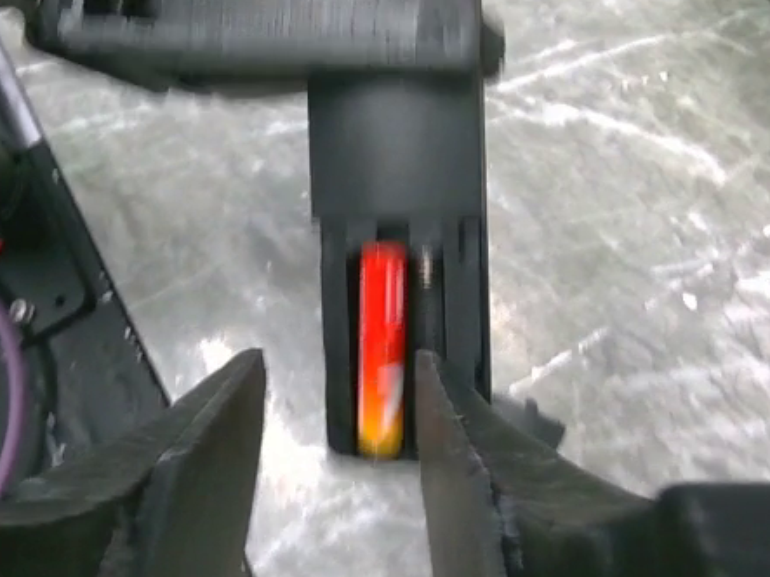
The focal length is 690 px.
Q: From the image, estimate how long the red-orange battery really is. I need it in centimeters.
A: ~4.7 centimetres
Q: Give me the depth of the red-orange battery. I need it in centimeters.
A: ~14.9 centimetres
